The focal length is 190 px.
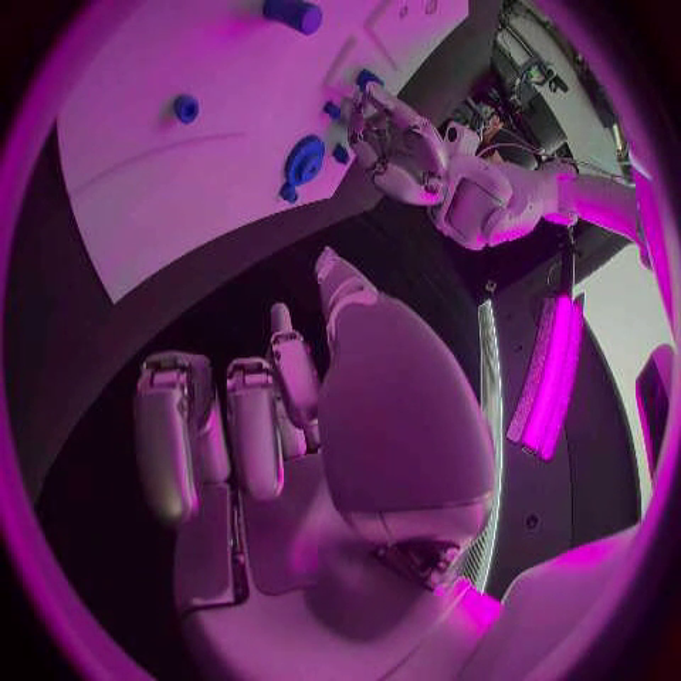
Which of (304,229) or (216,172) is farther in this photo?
(304,229)

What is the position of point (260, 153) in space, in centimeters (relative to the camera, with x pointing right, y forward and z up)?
(-7.7, 15.4, 15.4)

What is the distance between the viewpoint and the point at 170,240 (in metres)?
0.14

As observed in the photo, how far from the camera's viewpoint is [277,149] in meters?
0.17

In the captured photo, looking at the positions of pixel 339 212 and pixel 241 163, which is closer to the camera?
pixel 241 163

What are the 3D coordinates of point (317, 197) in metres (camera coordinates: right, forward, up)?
(-0.034, 0.329, 0.219)

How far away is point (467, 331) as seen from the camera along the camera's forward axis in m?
1.60

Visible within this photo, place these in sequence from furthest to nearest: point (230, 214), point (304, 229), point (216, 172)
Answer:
point (304, 229) > point (230, 214) > point (216, 172)

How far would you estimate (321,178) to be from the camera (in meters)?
0.28

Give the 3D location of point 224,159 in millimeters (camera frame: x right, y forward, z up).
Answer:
(-100, 127, 131)

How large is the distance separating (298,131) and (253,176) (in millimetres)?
66

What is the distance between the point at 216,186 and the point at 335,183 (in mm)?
259

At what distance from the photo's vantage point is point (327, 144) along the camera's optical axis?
0.22m

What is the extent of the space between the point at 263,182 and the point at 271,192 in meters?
0.03

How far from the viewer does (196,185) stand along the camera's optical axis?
0.12 meters

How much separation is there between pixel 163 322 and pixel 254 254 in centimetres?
18.3

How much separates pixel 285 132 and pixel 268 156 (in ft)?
0.09

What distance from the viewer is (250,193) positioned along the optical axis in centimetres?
19.1

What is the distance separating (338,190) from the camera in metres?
0.38

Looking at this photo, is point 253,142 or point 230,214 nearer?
point 253,142

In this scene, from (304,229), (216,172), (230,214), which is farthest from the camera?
(304,229)

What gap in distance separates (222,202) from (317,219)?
0.29 meters

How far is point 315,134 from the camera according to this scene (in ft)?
0.61
